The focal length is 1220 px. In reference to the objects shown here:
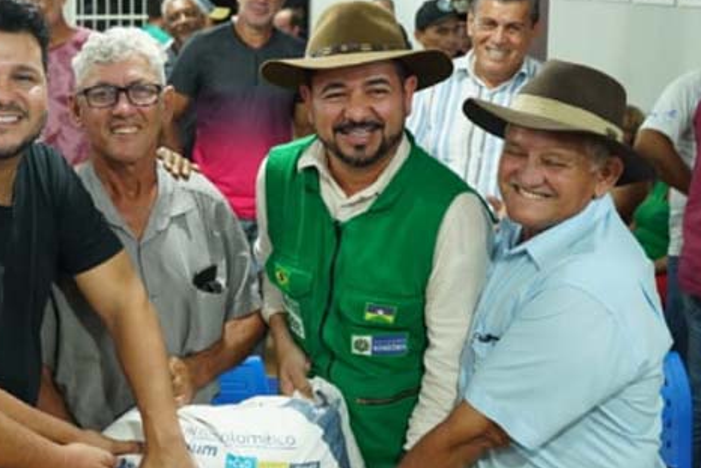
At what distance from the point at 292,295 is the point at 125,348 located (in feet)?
1.03

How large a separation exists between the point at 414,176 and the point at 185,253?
0.47m

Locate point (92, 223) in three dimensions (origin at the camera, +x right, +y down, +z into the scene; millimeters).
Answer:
(-445, -18, 2083)

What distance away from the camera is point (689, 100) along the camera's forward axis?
4.33m

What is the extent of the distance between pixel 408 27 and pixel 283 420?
31.0ft

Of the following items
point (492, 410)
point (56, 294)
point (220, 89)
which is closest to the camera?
point (492, 410)

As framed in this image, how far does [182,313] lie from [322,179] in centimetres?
38

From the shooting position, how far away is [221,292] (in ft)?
7.57

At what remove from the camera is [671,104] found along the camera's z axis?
14.3 ft

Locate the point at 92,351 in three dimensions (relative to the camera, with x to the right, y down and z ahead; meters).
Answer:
(-0.47, 0.21, 2.20)

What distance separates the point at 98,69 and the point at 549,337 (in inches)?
37.0

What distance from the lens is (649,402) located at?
1.93 metres

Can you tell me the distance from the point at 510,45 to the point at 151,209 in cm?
148

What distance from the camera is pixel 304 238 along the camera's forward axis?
215 centimetres

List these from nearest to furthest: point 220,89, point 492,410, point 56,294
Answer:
point 492,410 < point 56,294 < point 220,89

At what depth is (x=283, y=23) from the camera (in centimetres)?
851

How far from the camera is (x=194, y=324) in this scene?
2.28 metres

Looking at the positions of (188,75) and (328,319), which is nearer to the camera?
(328,319)

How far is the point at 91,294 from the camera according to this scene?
2.08 m

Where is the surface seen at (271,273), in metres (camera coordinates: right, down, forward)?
(-0.15, 0.07, 2.25)

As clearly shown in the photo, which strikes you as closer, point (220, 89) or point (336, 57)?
point (336, 57)

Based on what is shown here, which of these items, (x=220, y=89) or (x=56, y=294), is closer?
(x=56, y=294)

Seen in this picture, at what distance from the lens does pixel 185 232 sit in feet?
7.43
